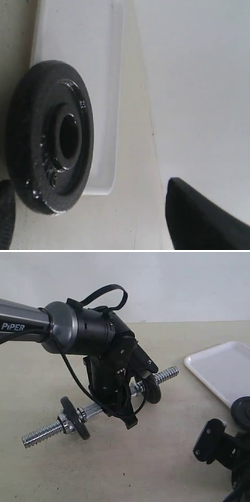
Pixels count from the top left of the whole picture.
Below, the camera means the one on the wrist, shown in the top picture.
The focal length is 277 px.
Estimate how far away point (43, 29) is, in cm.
18.3
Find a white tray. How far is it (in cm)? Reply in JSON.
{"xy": [78, 39], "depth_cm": 24.3}
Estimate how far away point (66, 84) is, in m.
0.167
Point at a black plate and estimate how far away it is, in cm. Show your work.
Pixel: (52, 135)
Edge pixels: (49, 61), (49, 214)
Span in the image = 214 - 61 = 153 px
Real span ~ 8.3 cm
Depth = focal length * real span / span in the image = 277 * 8.3 / 153 = 15.0 cm
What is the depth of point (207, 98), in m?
0.644
